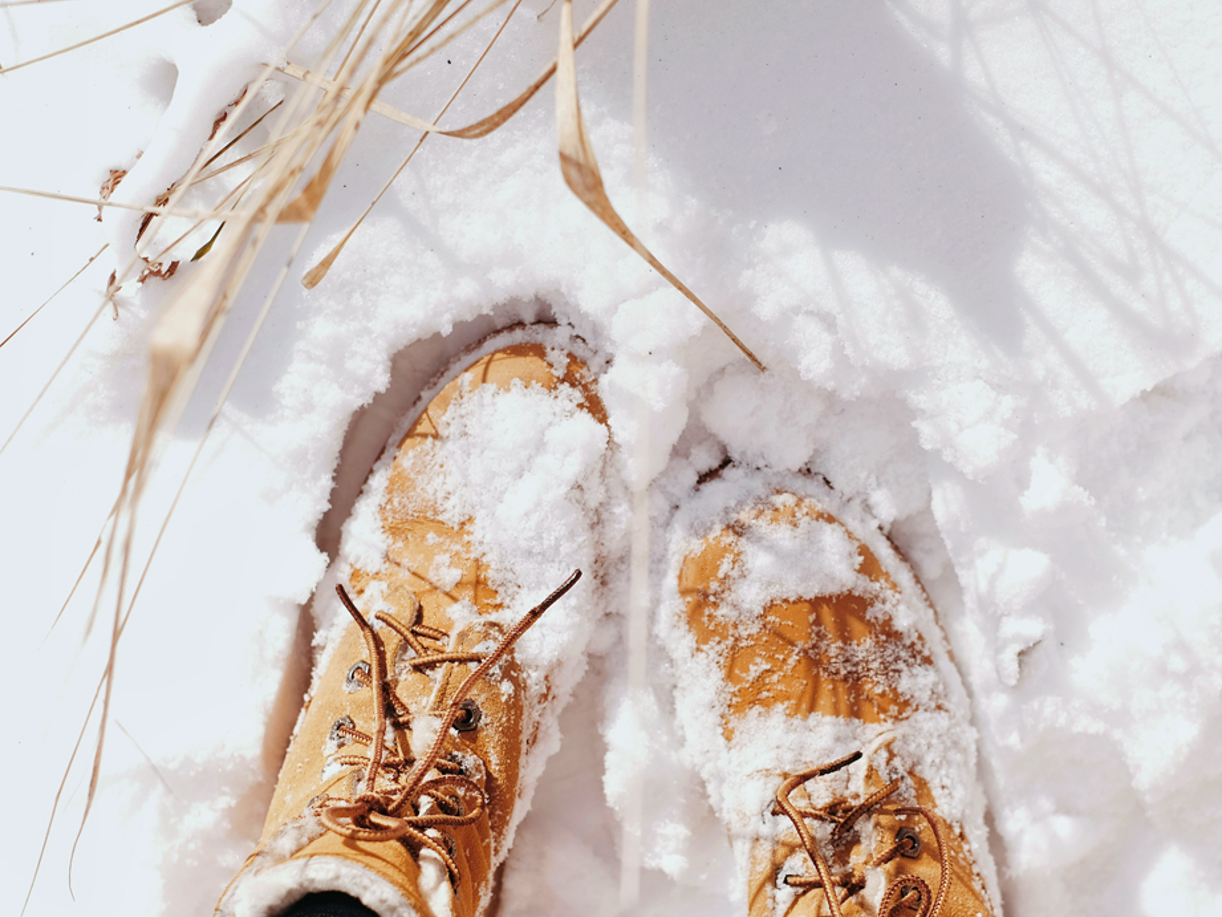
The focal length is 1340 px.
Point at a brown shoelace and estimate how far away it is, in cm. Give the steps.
Pixel: (388, 749)
Opposite edges: (381, 838), (447, 633)
Span in pixels = √((447 - 381)² + (838 - 633)²) = 215 px
Actual span ≈ 8.2 cm
Depth = focal length · actual span / span in pixels = 1340 · 8.2 / 215 = 51.1 cm
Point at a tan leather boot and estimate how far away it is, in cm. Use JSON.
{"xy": [841, 791], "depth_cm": 54.2}
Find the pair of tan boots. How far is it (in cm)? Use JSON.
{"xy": [746, 702], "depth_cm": 55.0}
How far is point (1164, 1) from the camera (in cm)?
50.5
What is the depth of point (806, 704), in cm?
55.3
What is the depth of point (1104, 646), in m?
0.53
